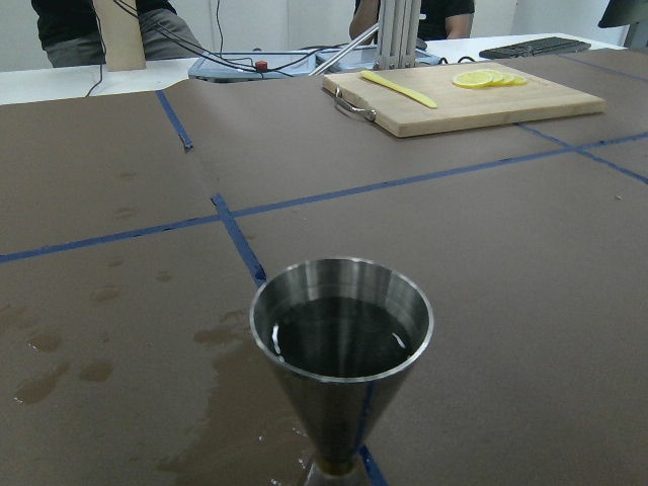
1. Is it the spot at pixel column 351, row 343 or the spot at pixel column 516, row 224 that's farther from the camera?
the spot at pixel column 516, row 224
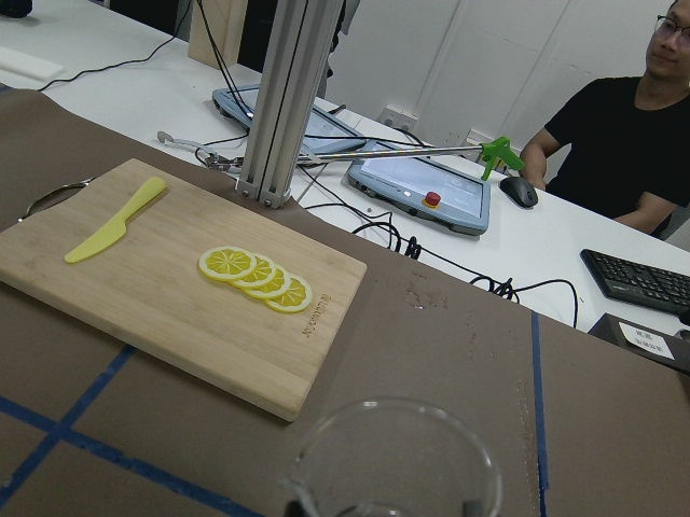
2. Is it the spot at pixel column 99, row 480 or the spot at pixel column 154, row 61 that's farther from the camera?
the spot at pixel column 154, row 61
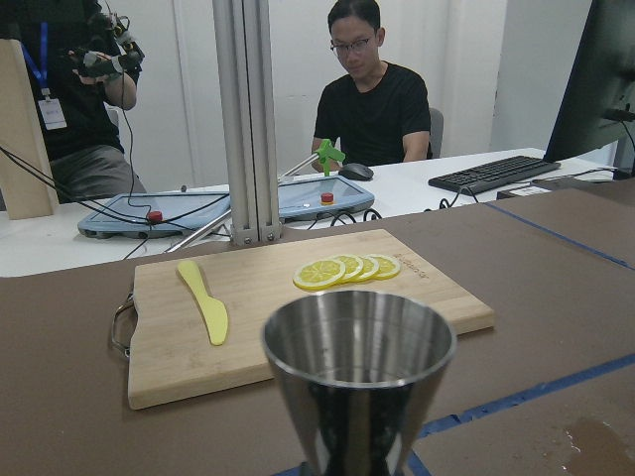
3. Is it the spot at pixel column 585, row 38 or the spot at pixel column 448, row 71 that's farther from the camera?
the spot at pixel column 448, row 71
